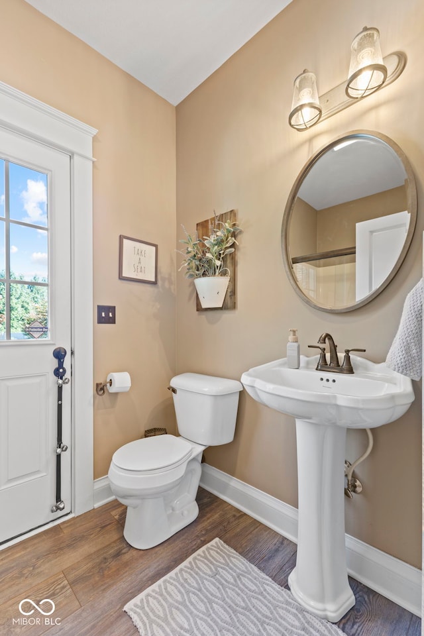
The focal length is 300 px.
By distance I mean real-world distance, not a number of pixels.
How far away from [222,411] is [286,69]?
73.8 inches

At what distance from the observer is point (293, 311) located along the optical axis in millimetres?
1529

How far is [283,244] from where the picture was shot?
1.55 metres

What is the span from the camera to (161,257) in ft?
7.05

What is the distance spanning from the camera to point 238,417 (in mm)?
1809

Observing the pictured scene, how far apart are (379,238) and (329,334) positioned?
45 cm

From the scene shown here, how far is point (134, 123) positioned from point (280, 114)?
3.26 ft

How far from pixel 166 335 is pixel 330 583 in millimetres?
1585

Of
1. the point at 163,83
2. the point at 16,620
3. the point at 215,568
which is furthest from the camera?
the point at 163,83

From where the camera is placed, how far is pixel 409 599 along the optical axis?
44.7 inches

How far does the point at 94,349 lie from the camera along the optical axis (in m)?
1.79

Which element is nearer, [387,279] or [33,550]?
[387,279]

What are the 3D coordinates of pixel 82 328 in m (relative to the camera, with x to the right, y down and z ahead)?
(-0.75, 0.06, 1.71)

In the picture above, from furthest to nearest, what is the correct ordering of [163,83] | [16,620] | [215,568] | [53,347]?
[163,83], [53,347], [215,568], [16,620]

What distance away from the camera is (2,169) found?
4.83 feet

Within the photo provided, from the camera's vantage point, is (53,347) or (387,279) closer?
(387,279)

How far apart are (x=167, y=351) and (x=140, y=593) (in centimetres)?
132

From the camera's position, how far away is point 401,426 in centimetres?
118

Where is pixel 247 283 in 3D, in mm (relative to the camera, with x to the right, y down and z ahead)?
(209, -205, 1755)

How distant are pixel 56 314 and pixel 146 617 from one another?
1.39m

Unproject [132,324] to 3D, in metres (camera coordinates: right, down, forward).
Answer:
(-0.53, 0.05, 1.98)

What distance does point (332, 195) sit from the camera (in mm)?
1403
